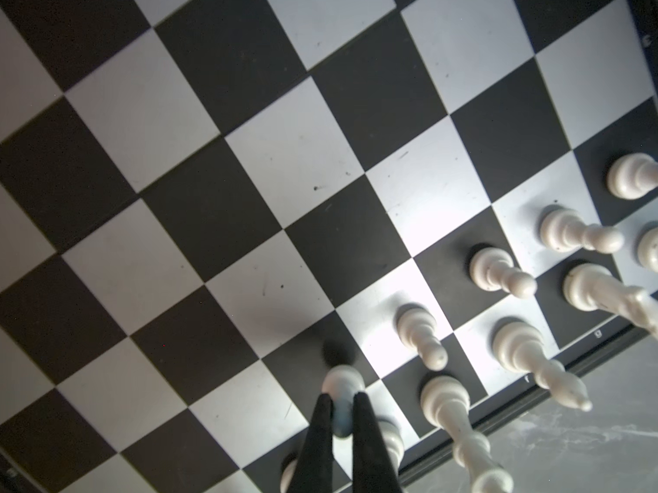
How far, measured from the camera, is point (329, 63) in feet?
0.32

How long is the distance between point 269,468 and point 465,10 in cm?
18.3

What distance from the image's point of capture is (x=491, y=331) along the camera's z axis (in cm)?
11.9

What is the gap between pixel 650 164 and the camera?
0.319ft

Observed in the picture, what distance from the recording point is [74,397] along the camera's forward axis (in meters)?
0.12

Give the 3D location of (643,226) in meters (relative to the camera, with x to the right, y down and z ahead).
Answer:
(0.128, -0.008, 0.112)

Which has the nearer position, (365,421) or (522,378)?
(365,421)

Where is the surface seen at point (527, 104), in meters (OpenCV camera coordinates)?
(0.072, -0.048, 0.102)

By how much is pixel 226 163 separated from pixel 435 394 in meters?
0.12

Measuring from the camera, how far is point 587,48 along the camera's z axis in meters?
0.10

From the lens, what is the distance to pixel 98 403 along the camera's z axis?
0.401 feet

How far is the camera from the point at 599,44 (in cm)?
9.9

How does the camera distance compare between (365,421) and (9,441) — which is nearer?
(365,421)

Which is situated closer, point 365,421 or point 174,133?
point 365,421

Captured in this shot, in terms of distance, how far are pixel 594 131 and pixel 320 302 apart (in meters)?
0.12

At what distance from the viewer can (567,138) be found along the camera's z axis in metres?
0.10

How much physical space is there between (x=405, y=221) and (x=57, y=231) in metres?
0.12

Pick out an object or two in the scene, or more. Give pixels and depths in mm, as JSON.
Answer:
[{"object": "white pawn", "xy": [342, 381], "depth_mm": 102}]
